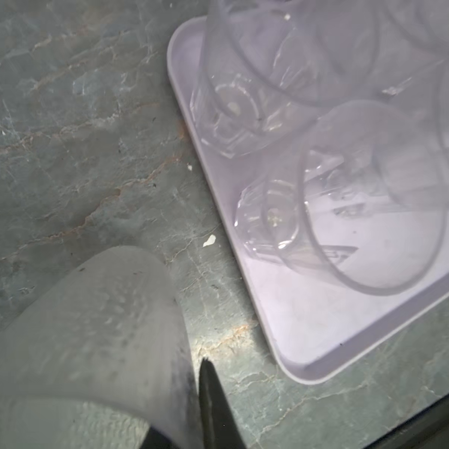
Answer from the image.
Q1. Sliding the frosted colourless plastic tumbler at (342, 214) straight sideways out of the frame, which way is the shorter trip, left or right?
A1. right

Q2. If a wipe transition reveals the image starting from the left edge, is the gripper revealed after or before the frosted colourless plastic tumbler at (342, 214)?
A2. before

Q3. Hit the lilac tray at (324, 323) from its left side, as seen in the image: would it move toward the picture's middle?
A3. no

